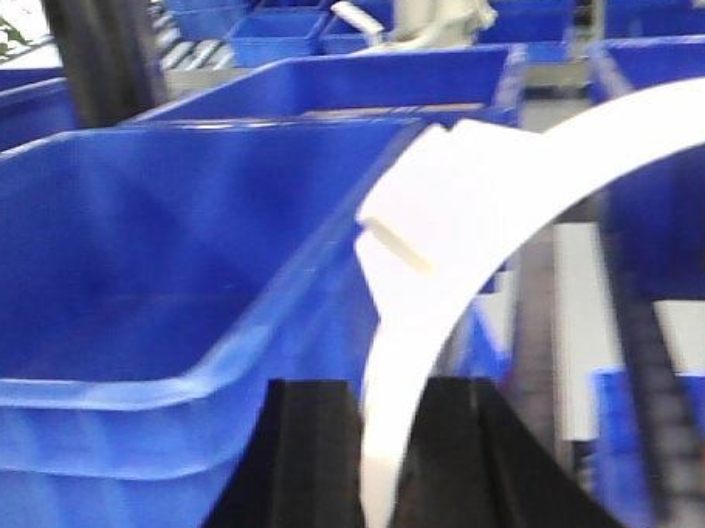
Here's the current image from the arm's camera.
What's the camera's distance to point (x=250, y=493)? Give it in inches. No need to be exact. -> 3 inches
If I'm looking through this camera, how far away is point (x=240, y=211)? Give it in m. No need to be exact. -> 0.66 metres
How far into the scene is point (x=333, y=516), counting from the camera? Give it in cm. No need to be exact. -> 8 centimetres
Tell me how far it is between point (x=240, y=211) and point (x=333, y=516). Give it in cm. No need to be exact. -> 59 centimetres
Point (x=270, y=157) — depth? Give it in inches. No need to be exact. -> 25 inches
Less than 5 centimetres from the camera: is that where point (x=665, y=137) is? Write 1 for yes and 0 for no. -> 0
